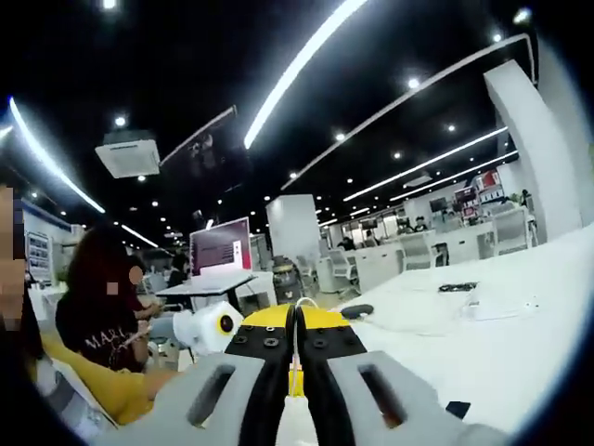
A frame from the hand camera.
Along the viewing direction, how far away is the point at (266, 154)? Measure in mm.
3535 mm
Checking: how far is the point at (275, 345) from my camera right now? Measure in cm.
6.7 cm
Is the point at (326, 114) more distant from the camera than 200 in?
no
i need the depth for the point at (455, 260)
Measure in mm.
1604 mm
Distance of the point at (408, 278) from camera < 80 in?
yes
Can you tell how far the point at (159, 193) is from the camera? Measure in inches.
142.6 in
